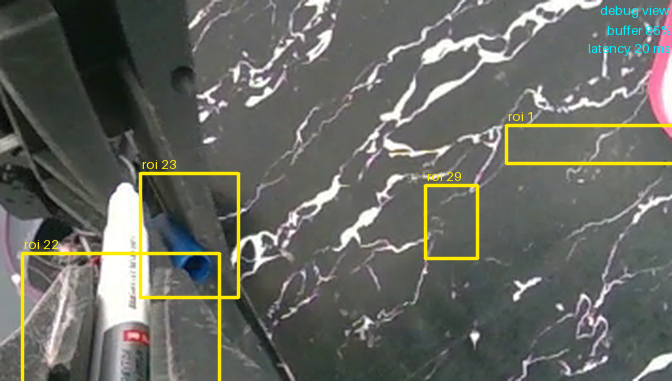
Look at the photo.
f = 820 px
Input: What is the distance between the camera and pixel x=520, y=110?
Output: approx. 0.473 m
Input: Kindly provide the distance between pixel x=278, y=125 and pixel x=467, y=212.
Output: approx. 0.153 m
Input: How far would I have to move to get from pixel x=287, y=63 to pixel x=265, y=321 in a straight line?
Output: approx. 0.186 m
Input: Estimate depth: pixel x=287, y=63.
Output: approx. 0.577 m
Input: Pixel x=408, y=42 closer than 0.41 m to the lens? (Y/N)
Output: N
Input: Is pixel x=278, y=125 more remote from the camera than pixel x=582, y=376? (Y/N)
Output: Y
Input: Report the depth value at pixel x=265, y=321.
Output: approx. 0.498 m
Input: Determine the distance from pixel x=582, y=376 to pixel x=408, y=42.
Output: approx. 0.229 m
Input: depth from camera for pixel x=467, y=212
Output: approx. 0.464 m
